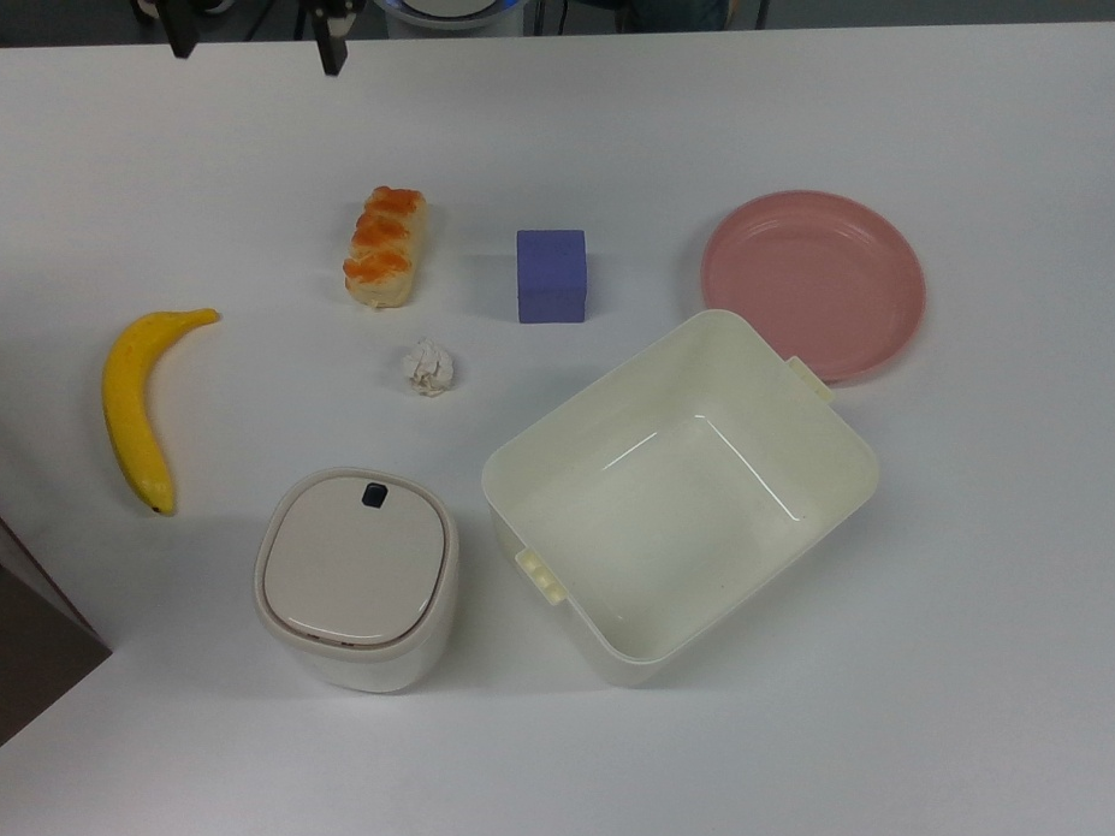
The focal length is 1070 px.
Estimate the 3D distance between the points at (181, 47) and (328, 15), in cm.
10.5
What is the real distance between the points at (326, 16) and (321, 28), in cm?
1.0
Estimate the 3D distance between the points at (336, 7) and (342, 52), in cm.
2.9
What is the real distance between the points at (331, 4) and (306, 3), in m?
0.01
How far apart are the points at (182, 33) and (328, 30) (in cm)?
9.5
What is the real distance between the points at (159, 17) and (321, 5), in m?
0.10
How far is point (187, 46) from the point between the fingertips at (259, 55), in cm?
4.3
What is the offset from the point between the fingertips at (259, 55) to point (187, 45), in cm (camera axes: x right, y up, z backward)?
-4.3, 0.7, -0.3
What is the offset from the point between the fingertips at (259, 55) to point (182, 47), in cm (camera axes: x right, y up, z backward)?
-4.4, 0.4, 0.3
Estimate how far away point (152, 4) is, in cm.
59.9
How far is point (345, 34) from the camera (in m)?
0.60
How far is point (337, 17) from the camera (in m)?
0.58
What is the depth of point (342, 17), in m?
0.59
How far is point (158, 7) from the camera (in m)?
0.59
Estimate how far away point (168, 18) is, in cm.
60.1
